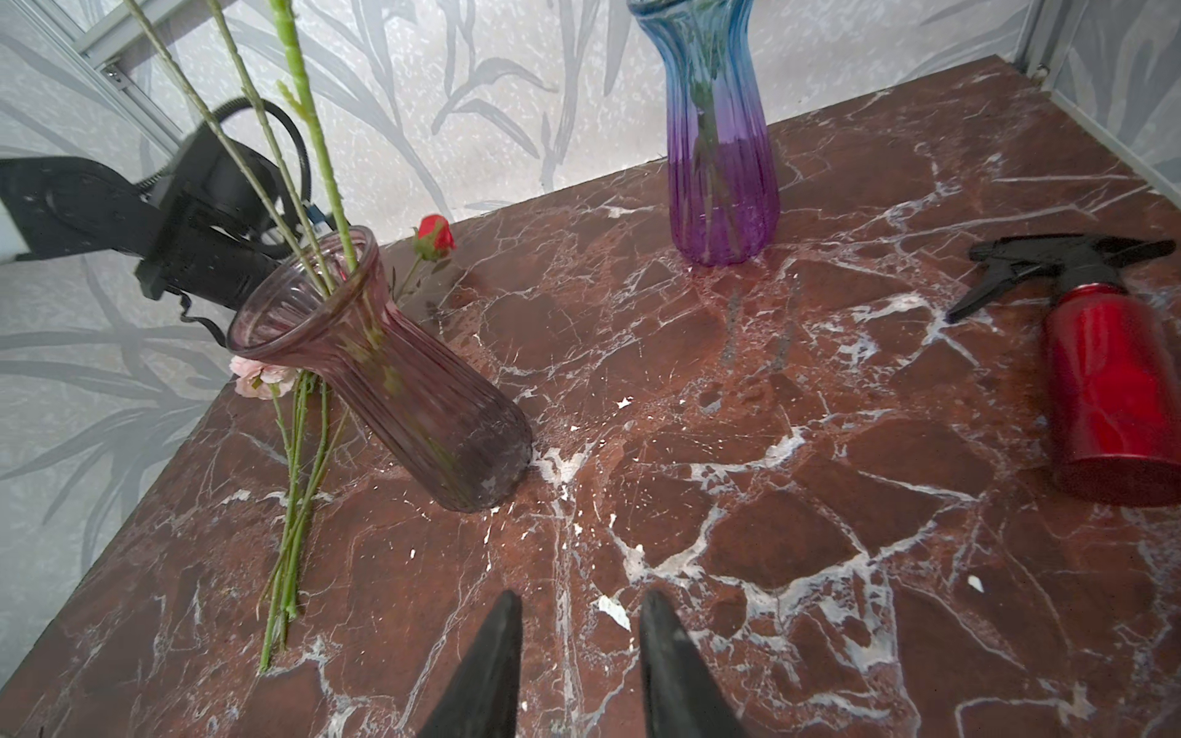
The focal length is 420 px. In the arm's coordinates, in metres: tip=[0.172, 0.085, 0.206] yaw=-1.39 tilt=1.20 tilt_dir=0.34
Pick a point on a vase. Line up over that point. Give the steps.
Vase: at (334, 331)
Spot straight below the gripper: (708, 692)
Gap right in the picture ~ -0.135 m
Gap up in the picture ~ 0.138 m
Picture right, in the arm's axes = (cos(yaw), sin(yaw)) = (cos(-1.39), sin(-1.39)) = (0.180, -0.984)
Picture up, in the arm's axes = (-sin(yaw), cos(yaw)) = (0.984, 0.180)
Move = gap right * picture right + gap up * picture up = -0.135 * (0.180, -0.984) + 0.138 * (0.984, 0.180) = (0.111, 0.158) m
Target = tip + move = (0.172, 0.085) + (0.111, 0.158) = (0.283, 0.243) m
Length of the move = sqrt(0.111**2 + 0.158**2) = 0.193 m
Lined up to begin with (within 0.02 m)? 0.193 >= 0.02, so no
